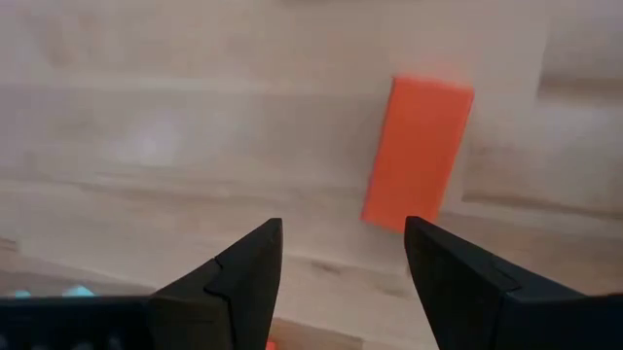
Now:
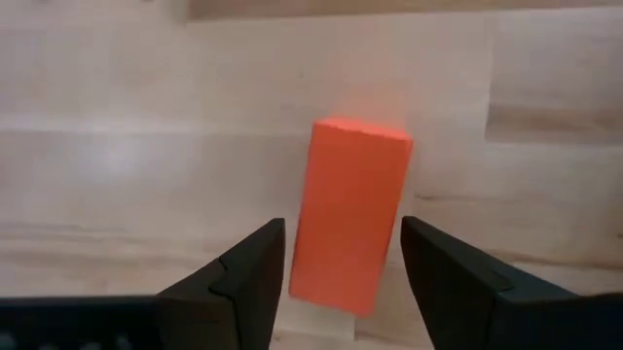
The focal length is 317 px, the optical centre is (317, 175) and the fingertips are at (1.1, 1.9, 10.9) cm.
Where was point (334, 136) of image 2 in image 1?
[410, 90]
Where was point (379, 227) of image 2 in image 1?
[439, 169]
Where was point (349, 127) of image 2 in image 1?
[423, 81]
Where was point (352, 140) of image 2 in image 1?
[425, 92]
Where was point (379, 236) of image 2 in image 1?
[438, 177]
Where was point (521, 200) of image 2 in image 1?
[566, 154]
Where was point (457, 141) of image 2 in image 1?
[511, 99]
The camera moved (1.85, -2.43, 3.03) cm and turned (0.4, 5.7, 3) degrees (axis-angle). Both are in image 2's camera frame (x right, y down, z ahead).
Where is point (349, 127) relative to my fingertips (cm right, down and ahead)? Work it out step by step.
In image 1: (423, 81)
Lens distortion: small
Corrected for the turn = (423, 81) rotated by (-0.4, -5.7, -3) degrees = (384, 81)
Parallax in y = 81 - 127 = -46 px
Pixels from centre = 81 - 175 = -94 px
Depth = (focal length · move down - pixels from centre · move ahead) / parallax = (317 · (-2.43) - (-94) · 3.03) / (-46) = (-770.31 - (-284.82)) / (-46) = -485.49 / (-46) = 10.6 cm
Right of the camera = (x - centre x) · depth / focal length = (349 - 317) · 10.6 / 317 = 1.1 cm
Down from the camera = (y - centre y) · depth / focal length = (127 - 175) · 10.6 / 317 = -1.6 cm
Offset = (right, down, depth) - fingertips = (1.1, -1.6, 10.6) - (1.1, 1.9, 10.9) = (0.0, -3.5, -0.3) cm
Between the fingers? no
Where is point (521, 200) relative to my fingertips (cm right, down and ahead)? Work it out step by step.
In image 1: (566, 154)
Lens distortion: small
Corrected for the turn = (566, 154) rotated by (-0.4, -5.7, -3) degrees = (517, 146)
Parallax in y = 146 - 200 = -54 px
Pixels from centre = 146 - 175 = -29 px
Depth = (focal length · move down - pixels from centre · move ahead) / parallax = (317 · (-2.43) - (-29) · 3.03) / (-54) = (-770.31 - (-87.87)) / (-54) = -682.44 / (-54) = 12.6 cm
Right of the camera = (x - centre x) · depth / focal length = (521 - 317) · 12.6 / 317 = 8.1 cm
Down from the camera = (y - centre y) · depth / focal length = (200 - 175) · 12.6 / 317 = 1.0 cm
Offset = (right, down, depth) - fingertips = (8.1, 1.0, 12.6) - (1.1, 1.9, 10.9) = (7.0, -0.9, 1.7) cm
Between the fingers? no
